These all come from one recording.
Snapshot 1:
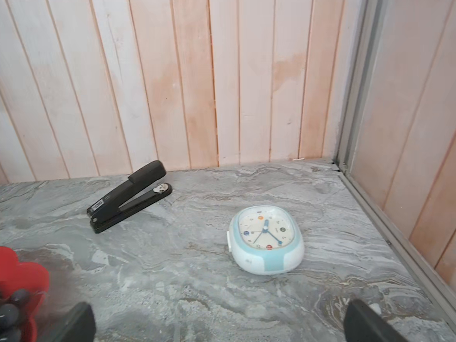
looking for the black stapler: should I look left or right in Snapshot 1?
Left.
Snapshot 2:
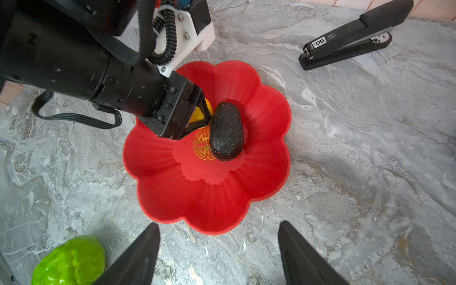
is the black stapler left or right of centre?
Right.
